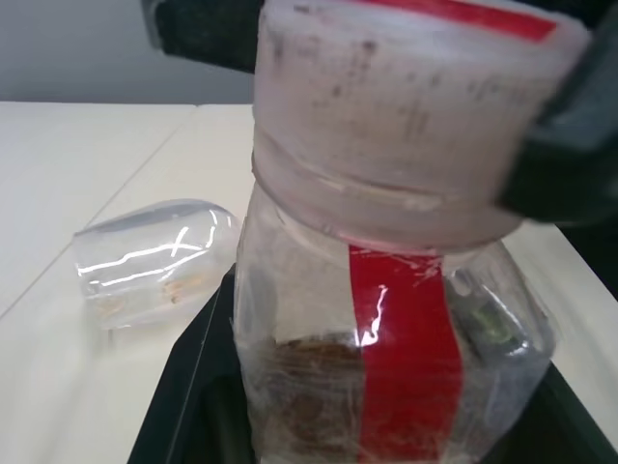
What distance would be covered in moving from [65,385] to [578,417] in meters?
0.227

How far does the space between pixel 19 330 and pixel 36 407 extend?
61mm

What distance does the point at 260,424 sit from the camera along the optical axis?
63mm

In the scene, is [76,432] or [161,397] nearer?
[161,397]

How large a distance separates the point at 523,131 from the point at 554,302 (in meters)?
0.210

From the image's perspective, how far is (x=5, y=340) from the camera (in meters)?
0.223

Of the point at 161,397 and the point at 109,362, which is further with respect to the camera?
the point at 109,362

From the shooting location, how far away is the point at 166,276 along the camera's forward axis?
222mm

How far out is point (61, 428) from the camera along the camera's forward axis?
18.2 cm

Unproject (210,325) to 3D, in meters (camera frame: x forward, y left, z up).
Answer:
(0.069, 0.018, -0.016)

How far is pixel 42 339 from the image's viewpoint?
0.223m

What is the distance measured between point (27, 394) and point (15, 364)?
25 mm

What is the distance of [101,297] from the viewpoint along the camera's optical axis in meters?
0.218

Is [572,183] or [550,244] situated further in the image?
[550,244]

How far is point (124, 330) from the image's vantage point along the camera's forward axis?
0.224m

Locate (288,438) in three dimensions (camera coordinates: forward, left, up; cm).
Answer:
(6.3, 0.3, -3.4)

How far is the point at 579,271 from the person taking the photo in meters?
0.283
